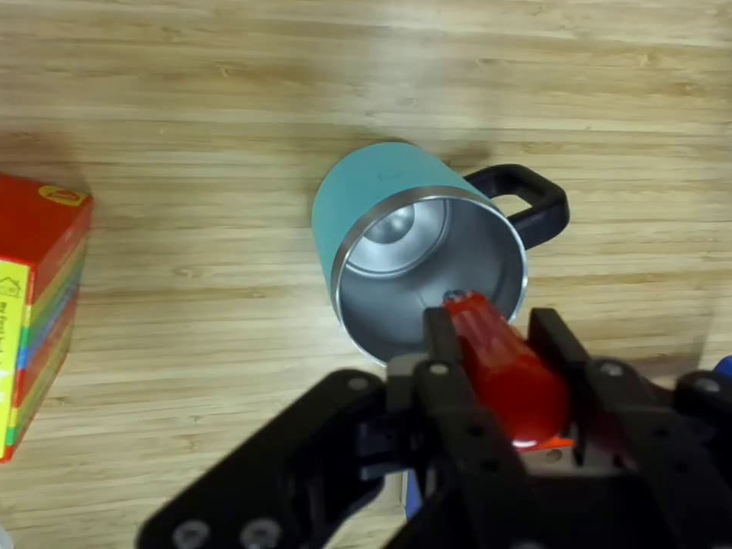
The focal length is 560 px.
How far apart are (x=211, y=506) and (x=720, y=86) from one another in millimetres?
398

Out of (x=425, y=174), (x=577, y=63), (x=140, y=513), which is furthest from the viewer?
(x=140, y=513)

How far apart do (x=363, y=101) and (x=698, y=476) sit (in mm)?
274

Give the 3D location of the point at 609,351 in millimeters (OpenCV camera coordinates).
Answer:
(191, 61, 430)

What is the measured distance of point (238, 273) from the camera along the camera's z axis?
0.350 m

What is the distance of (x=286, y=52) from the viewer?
301 millimetres

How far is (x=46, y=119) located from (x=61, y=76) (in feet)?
0.077

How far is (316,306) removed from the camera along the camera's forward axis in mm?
369

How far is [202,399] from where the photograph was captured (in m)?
0.384

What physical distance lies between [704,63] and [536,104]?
113 mm

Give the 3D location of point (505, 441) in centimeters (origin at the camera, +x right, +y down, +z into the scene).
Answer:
(2.4, 2.8, 9.3)

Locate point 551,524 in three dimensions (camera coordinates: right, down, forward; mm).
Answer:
(25, 34, 74)

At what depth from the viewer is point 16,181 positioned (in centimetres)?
29.9

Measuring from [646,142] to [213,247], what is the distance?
11.22 inches

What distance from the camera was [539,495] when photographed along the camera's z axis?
0.261 ft

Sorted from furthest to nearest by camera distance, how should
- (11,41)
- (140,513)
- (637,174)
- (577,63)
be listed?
(140,513) → (637,174) → (577,63) → (11,41)

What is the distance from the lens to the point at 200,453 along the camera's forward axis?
0.403 m

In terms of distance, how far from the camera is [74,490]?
15.72 inches

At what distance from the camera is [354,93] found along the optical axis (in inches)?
12.44

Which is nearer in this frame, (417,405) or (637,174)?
(417,405)

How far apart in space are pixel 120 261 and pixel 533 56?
0.269 m

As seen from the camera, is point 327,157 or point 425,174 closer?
point 425,174
